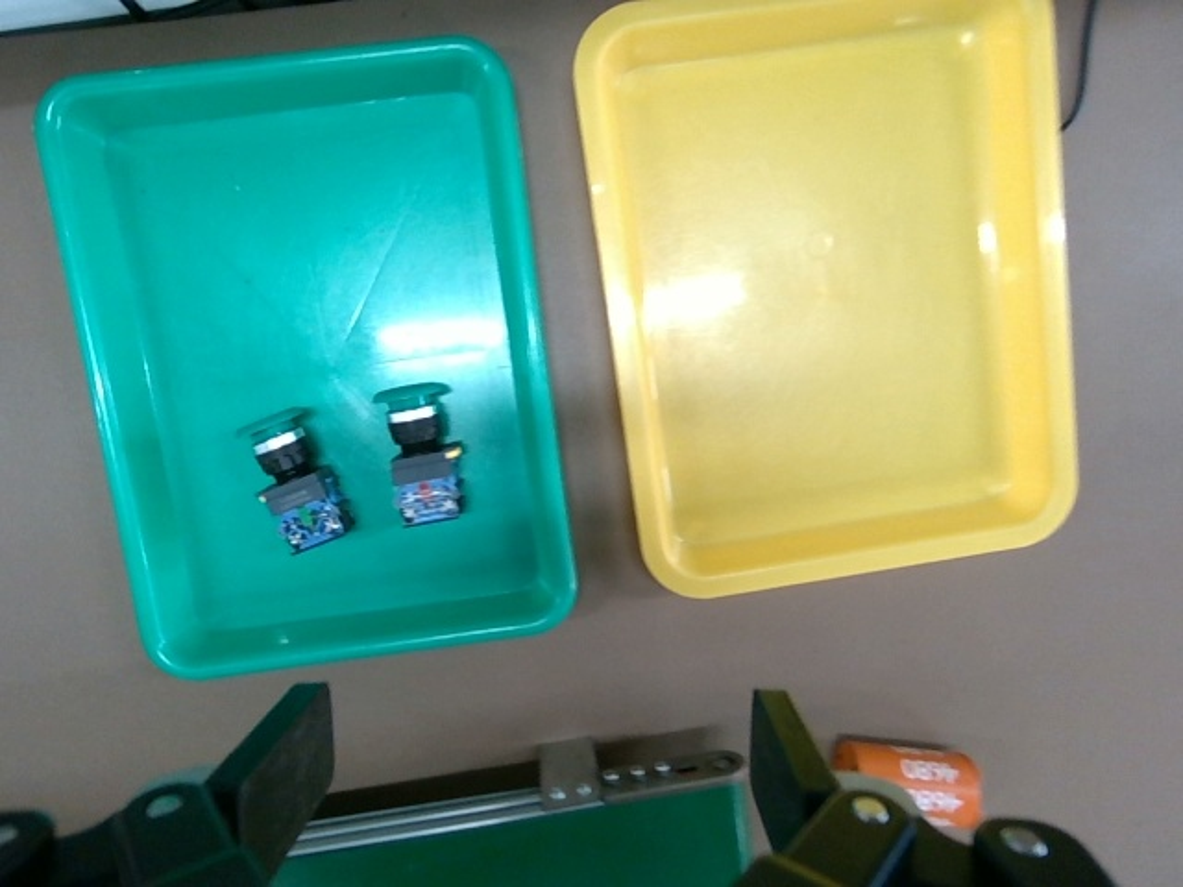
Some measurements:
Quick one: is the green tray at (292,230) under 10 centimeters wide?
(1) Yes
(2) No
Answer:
2
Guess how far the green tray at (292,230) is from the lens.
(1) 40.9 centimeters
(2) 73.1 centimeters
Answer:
1
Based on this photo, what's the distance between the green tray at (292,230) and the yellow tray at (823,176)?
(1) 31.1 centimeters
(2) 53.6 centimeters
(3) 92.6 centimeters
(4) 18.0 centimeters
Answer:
1
